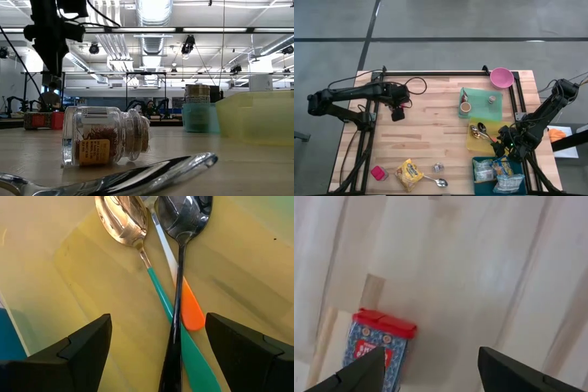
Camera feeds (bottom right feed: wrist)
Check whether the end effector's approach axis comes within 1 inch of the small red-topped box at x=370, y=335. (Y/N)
N

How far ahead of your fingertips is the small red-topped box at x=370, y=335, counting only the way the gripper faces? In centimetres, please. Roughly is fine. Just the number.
10

